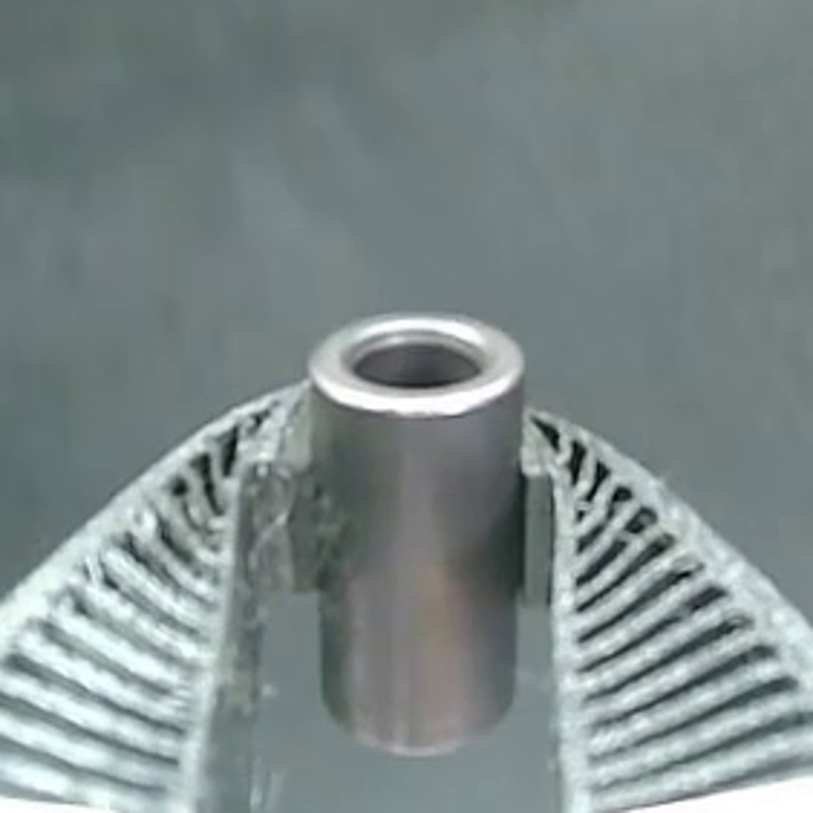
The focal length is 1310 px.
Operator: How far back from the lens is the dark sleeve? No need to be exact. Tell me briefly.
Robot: About 5 inches from the camera.
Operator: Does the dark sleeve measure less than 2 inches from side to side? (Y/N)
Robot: Y
